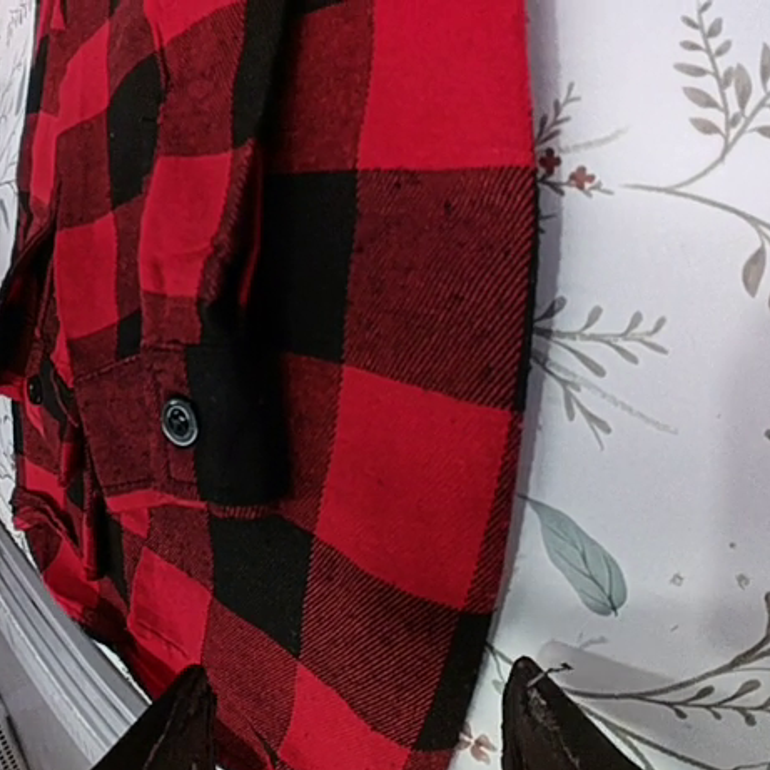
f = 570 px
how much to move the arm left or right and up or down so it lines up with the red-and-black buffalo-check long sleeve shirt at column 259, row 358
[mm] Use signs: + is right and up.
(-21, +42)
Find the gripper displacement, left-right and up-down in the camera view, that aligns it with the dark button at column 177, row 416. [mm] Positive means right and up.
(-42, +27)
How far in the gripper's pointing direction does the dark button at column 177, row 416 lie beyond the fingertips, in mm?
56
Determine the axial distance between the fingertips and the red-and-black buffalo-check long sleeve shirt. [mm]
54
